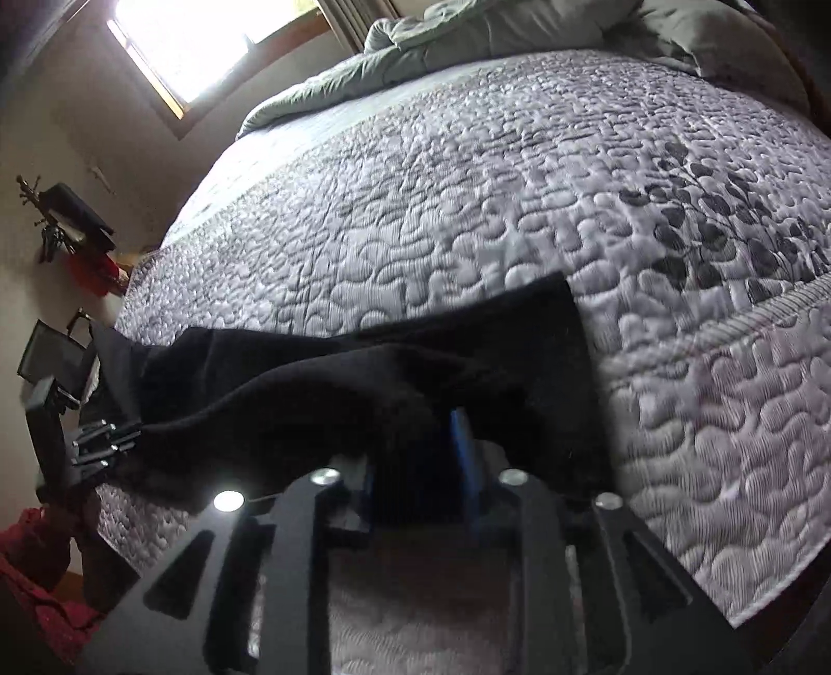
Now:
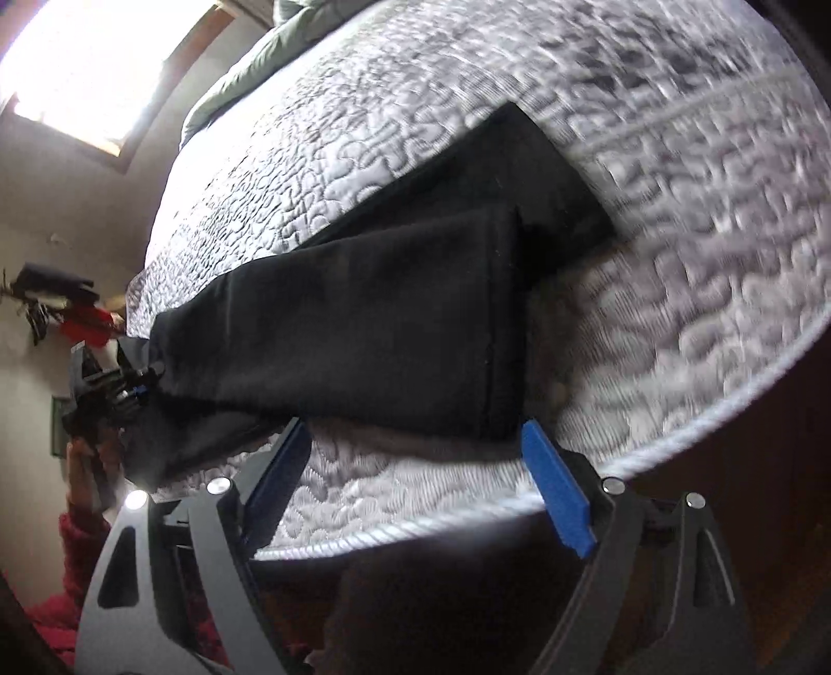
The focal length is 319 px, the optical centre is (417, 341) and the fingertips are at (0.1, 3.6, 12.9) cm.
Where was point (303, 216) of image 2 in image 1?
[303, 307]
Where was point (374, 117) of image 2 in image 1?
[410, 219]
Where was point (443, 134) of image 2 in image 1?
[476, 281]
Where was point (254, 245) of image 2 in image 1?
[250, 309]
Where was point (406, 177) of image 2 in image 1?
[420, 323]
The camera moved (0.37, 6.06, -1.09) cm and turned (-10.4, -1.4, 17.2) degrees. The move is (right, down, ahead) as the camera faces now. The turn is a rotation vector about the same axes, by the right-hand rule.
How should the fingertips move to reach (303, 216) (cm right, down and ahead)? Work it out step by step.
In image 1: (303, 307)
Lens distortion: too large to triangulate
Estimated depth ≈ 22.9 cm
Right of the camera ≈ -9.2 cm
Down from the camera ≈ -9.9 cm
From the fingertips = (right, down, depth) - fingertips = (-9.2, -9.9, 22.9) - (0.1, 3.6, 12.9) = (-9.3, -13.5, 10.0) cm
Between the fingers? no
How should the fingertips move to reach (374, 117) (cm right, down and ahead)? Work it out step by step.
In image 1: (410, 219)
Lens distortion: too large to triangulate
Estimated depth ≈ 20.9 cm
Right of the camera ≈ -3.5 cm
Down from the camera ≈ -18.0 cm
From the fingertips = (right, down, depth) - fingertips = (-3.5, -18.0, 20.9) - (0.1, 3.6, 12.9) = (-3.6, -21.6, 8.0) cm
Between the fingers? no
